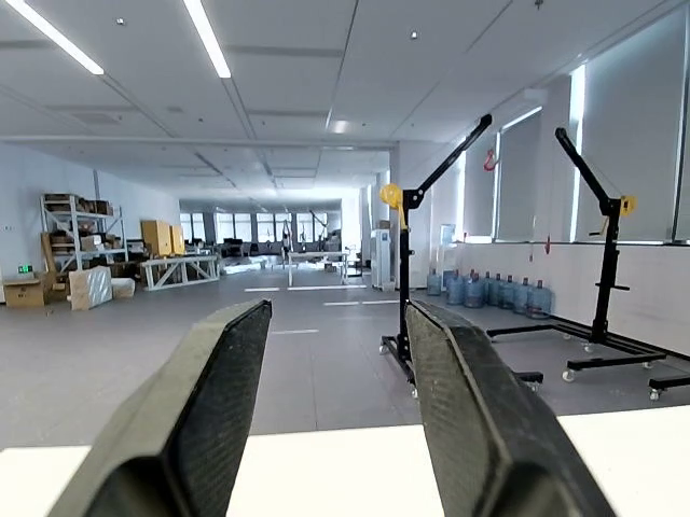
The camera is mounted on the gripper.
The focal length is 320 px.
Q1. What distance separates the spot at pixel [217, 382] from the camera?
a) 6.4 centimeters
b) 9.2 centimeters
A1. a) 6.4 centimeters

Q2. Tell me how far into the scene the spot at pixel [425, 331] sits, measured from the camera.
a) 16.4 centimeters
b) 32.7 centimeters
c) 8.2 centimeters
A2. c) 8.2 centimeters

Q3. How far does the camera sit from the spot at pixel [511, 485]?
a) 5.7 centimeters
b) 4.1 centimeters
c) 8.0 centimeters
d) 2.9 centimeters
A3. a) 5.7 centimeters

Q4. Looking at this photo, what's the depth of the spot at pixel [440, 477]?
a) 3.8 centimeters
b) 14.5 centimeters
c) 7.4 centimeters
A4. c) 7.4 centimeters

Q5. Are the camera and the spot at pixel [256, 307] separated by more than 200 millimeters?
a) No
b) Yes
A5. a) No

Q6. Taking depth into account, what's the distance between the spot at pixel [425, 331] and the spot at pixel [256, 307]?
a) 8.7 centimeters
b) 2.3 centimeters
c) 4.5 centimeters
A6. c) 4.5 centimeters

